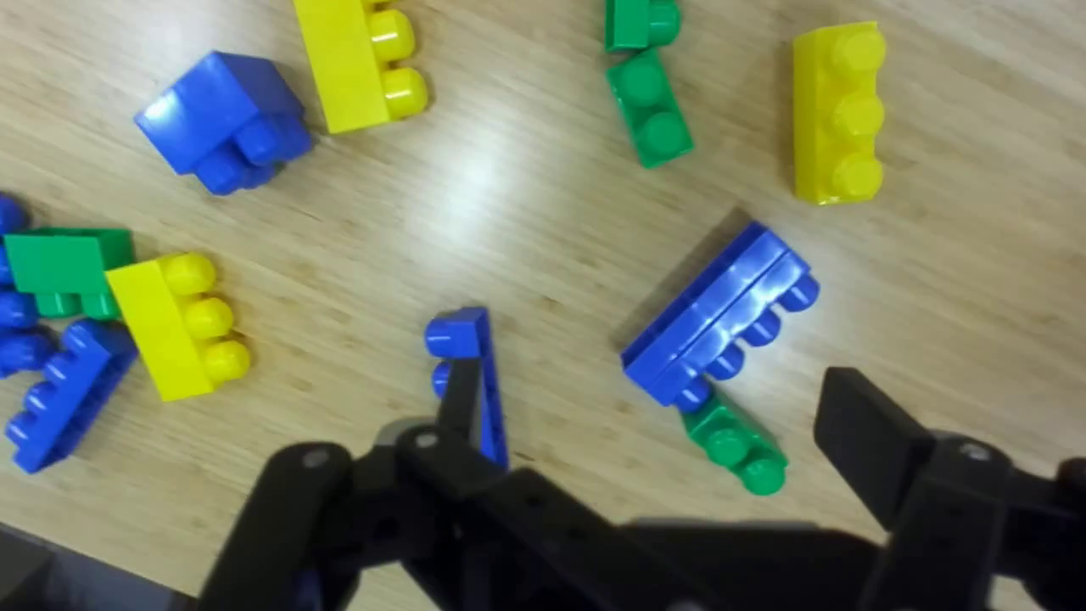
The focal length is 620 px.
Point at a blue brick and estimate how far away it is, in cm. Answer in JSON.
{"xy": [718, 315], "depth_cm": 38.7}
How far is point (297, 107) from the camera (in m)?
0.386
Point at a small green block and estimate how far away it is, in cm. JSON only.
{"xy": [736, 445], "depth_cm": 38.8}
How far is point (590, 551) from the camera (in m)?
0.081
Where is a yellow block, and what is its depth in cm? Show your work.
Location: (833, 115)
Edge pixels: (792, 113), (884, 113)
Size in pixels = 884 - 792 = 92 px
Real size ≈ 5.1 cm
Distance from the camera = focal length × real size / size in pixels = 620 × 5.1 / 92 = 34.4 cm
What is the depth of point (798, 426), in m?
0.446
